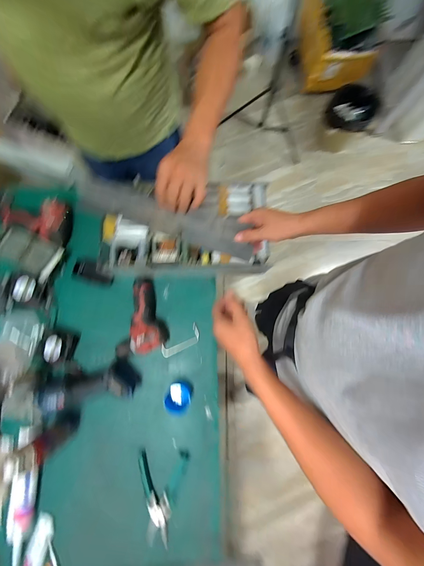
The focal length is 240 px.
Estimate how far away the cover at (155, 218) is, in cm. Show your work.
Edge pixels: (76, 182), (253, 248)
Physical size parallel to the image plane ≈ 39.4 cm
Apparent size = √((253 - 76)² + (248 - 182)²) = 189 px
Distance from the camera = focal length × physical size / apparent size = 240 × 39.4 / 189 = 50.0 cm
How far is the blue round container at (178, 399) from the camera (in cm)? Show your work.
Edge pixels: (179, 380), (179, 413)
Physical size parallel to the image plane ≈ 8.7 cm
Apparent size = 413 - 380 = 33 px
Distance from the camera = focal length × physical size / apparent size = 240 × 8.7 / 33 = 63.3 cm
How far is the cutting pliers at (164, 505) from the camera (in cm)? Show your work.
Edge pixels: (141, 448), (166, 548)
Physical size parallel to the image plane ≈ 25.2 cm
Apparent size = √((166 - 141)² + (548 - 448)²) = 103 px
Distance from the camera = focal length × physical size / apparent size = 240 × 25.2 / 103 = 58.7 cm
